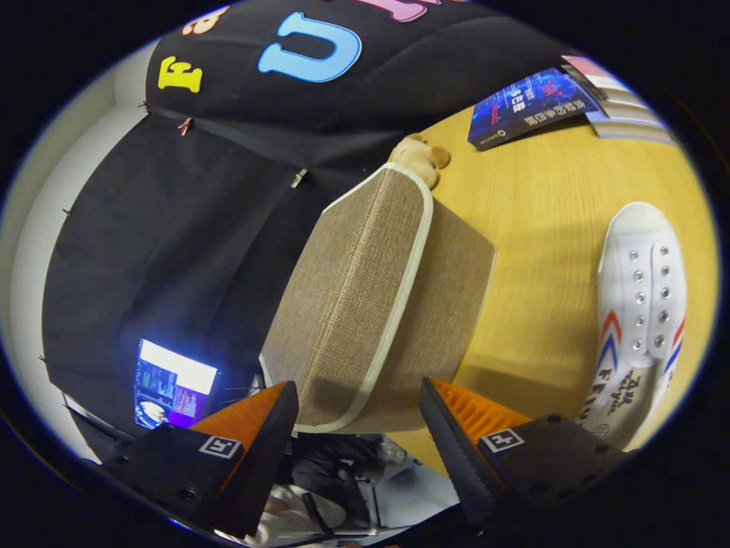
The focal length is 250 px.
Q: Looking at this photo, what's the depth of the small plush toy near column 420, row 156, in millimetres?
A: The small plush toy near column 420, row 156 sits about 479 millimetres away.
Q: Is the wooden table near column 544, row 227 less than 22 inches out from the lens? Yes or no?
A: Yes.
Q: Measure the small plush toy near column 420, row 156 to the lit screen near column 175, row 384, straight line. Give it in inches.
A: Estimated: 44.4 inches.
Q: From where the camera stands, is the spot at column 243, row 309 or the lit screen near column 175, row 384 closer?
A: The closer one is the lit screen near column 175, row 384.
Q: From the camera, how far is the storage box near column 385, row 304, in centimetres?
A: I'd say 19.5 centimetres.
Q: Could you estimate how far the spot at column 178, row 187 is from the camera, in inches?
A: I'd say 32.5 inches.
